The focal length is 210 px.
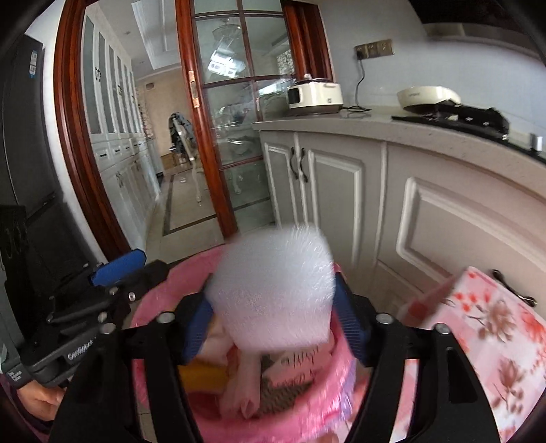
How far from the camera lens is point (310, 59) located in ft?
3.381

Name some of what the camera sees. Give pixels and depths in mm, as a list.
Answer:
- white foam block (273, 290): 86 mm

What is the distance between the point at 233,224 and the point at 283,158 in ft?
1.988

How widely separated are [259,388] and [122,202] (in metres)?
1.698

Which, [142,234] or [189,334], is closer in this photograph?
[189,334]

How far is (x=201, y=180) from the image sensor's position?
2428 mm

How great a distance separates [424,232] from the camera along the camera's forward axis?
1.201ft

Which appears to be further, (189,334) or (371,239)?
(371,239)

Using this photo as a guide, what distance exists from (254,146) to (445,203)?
111.4 centimetres

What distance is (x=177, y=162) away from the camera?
4.793 meters

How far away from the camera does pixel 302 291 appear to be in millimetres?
84

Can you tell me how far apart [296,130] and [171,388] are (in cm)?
74.0

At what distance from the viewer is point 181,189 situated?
3103 millimetres

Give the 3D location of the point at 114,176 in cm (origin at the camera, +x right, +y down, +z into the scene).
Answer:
(-123.6, -37.8, 125.2)

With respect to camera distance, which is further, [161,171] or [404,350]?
[161,171]

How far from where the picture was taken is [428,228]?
0.351 meters

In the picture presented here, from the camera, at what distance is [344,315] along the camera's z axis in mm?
84

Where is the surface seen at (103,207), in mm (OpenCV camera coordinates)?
(-966, -101, 897)
